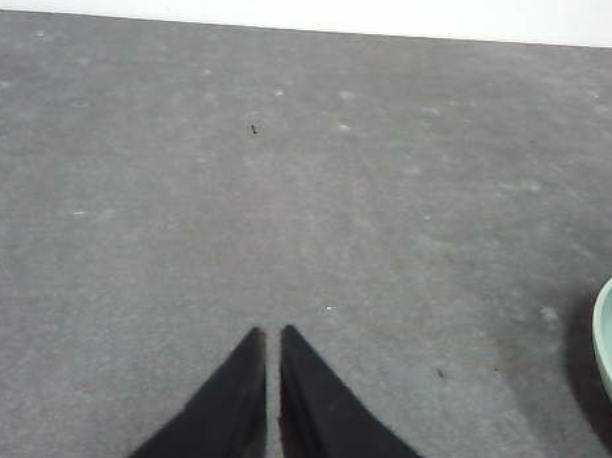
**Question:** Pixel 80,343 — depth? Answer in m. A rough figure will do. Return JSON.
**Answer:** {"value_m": 0.27}

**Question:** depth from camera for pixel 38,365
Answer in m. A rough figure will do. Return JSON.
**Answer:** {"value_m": 0.26}

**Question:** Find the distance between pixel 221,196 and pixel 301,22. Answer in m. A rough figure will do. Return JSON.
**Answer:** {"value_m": 0.39}

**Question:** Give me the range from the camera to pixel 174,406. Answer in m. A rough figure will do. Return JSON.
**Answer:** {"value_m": 0.25}

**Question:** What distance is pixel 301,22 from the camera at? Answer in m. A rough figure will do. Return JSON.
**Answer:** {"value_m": 0.70}

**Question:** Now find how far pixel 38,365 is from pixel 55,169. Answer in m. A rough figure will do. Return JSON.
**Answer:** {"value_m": 0.17}

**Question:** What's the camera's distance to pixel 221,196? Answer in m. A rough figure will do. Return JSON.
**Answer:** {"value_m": 0.39}

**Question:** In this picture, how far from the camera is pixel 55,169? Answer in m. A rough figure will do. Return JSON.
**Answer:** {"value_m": 0.39}

